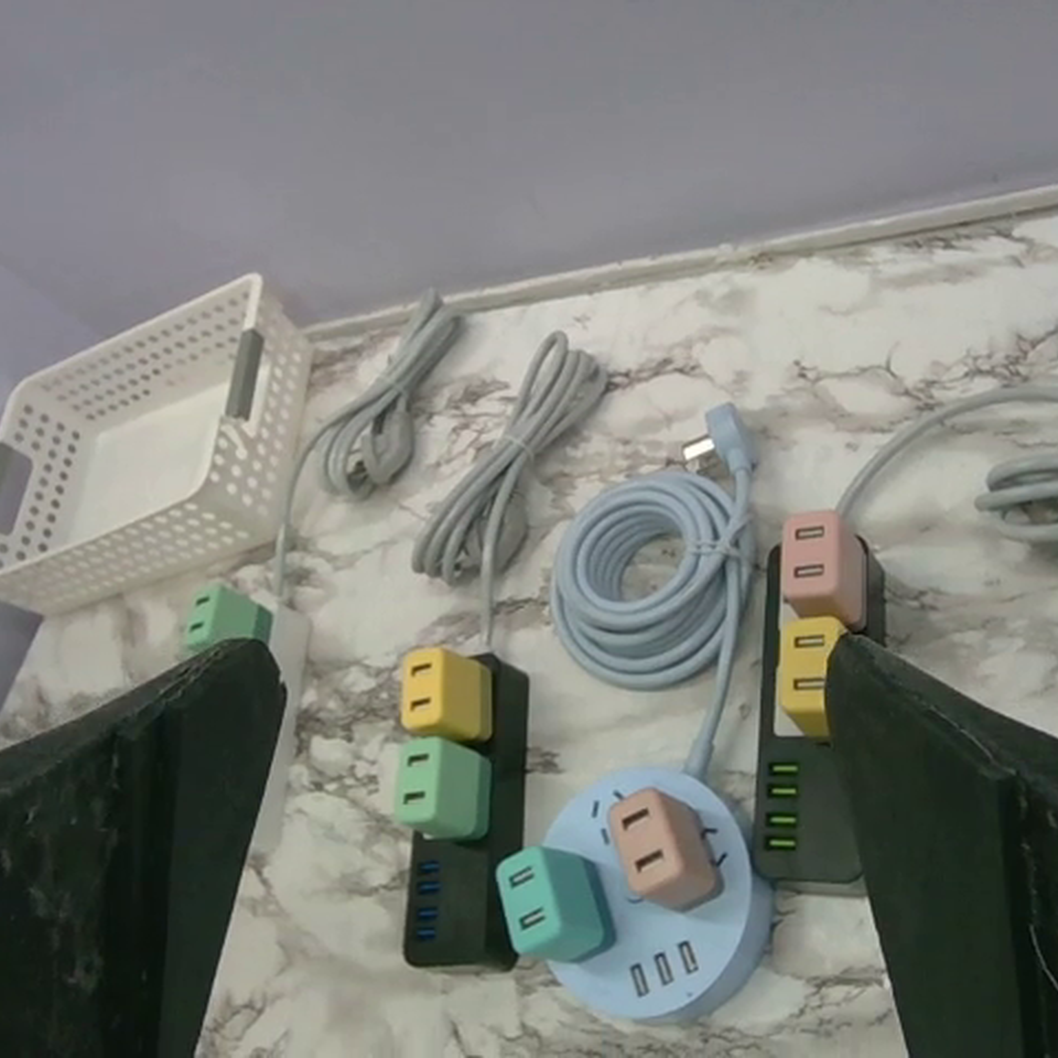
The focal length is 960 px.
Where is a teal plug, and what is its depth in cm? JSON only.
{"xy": [558, 924], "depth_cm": 38.2}
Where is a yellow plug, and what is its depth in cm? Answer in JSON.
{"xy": [441, 677], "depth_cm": 47.2}
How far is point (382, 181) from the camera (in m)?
0.65
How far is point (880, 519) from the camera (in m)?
0.48
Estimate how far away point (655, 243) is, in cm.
64.8
